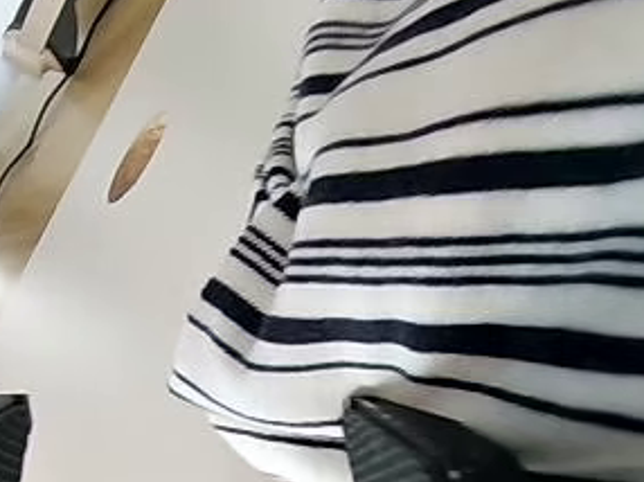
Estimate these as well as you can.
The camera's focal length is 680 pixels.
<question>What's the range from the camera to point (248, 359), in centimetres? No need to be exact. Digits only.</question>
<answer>15</answer>
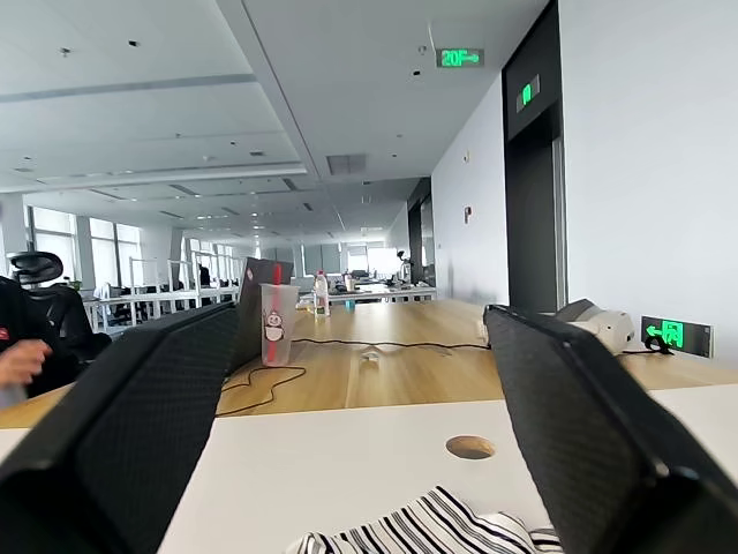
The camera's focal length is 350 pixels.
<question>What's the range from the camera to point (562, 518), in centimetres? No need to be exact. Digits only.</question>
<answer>6</answer>
